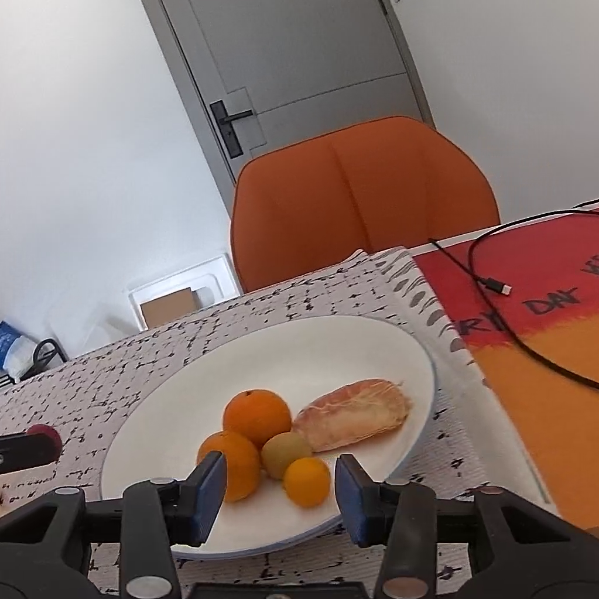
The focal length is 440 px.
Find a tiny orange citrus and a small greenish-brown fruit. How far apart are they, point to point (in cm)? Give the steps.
Tiny orange citrus: pixel (307, 482), depth ≈ 20.7 cm
Small greenish-brown fruit: pixel (284, 455), depth ≈ 22.9 cm
Offset across the image ≈ 1.4 cm
Depth offset = 22.9 − 20.7 = 2.2 cm
Straight-line distance = √(offset across the image² + depth offset²) = √(1.4² + 2.2²) = 2.6 cm
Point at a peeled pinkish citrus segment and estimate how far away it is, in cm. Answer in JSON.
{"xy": [354, 412], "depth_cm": 23.9}
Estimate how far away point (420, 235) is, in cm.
75.3
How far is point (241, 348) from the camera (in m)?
0.34
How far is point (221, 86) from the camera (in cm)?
143.1
